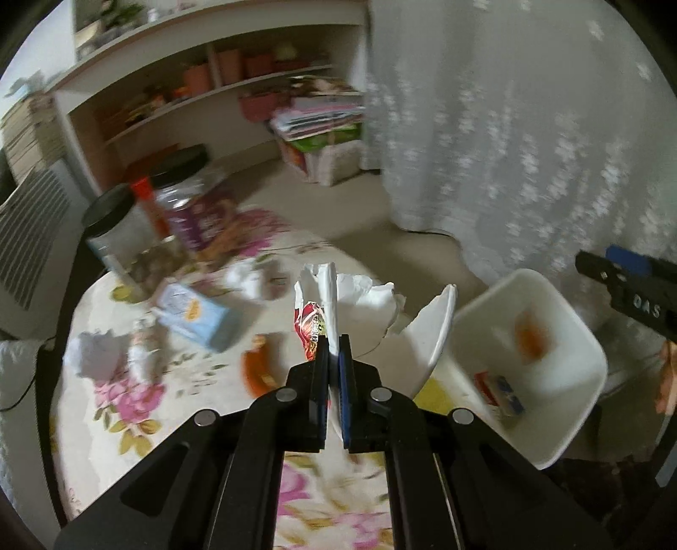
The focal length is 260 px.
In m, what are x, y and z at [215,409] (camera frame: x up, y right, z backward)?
(-0.141, -0.128, -0.237)

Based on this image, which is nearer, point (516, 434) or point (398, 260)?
point (516, 434)

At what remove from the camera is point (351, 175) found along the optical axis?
0.987m

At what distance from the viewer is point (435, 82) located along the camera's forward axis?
0.401 metres

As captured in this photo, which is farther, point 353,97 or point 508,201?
point 353,97

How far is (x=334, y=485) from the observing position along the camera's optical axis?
185 mm

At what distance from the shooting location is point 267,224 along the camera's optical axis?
1.412ft

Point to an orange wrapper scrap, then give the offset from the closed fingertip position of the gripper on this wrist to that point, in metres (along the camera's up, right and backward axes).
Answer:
(258,372), offset (-0.061, -0.077, -0.118)

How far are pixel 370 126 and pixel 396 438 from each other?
97.8cm

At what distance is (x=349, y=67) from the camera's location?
2.528ft

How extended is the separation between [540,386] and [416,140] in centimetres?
59.2

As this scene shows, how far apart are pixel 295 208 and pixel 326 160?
211 mm

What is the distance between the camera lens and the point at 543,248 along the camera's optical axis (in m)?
0.409

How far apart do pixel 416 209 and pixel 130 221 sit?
654 mm

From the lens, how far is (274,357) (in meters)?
0.275

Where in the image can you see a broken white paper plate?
[432,334]

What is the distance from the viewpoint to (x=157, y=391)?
0.247 meters

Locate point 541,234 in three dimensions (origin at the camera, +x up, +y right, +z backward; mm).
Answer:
(90, 413, -389)

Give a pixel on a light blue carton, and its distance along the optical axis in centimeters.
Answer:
(199, 317), 27.5 centimeters

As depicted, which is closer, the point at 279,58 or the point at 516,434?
the point at 516,434

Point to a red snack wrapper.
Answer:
[311,326]
